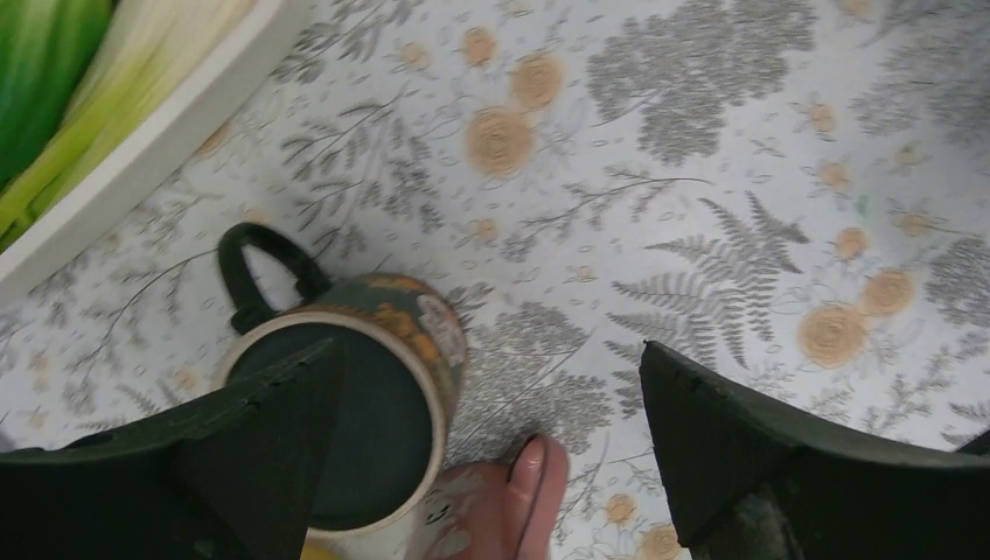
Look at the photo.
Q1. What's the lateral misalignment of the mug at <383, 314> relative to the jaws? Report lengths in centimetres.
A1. Maybe 4.7 centimetres left.

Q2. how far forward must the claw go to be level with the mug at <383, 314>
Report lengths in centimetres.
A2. Close to 4.8 centimetres.

